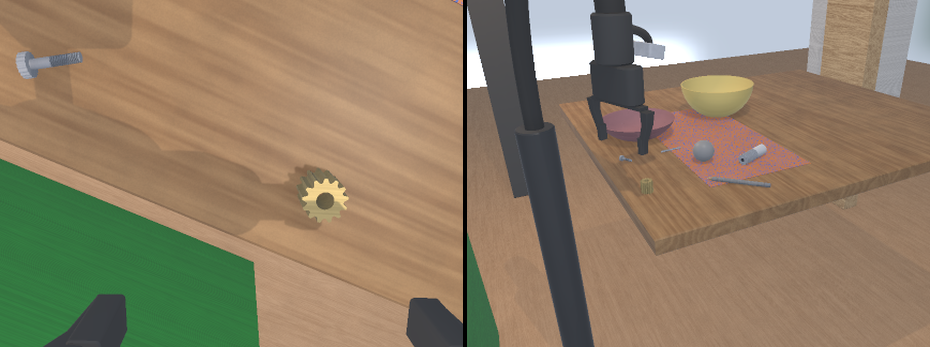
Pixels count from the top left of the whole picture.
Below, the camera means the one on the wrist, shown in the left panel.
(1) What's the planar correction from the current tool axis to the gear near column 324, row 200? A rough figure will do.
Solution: right: 33 mm, up: 18 mm
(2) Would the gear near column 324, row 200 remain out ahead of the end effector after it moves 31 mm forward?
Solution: yes
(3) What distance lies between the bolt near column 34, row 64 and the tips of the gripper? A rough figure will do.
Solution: 151 mm
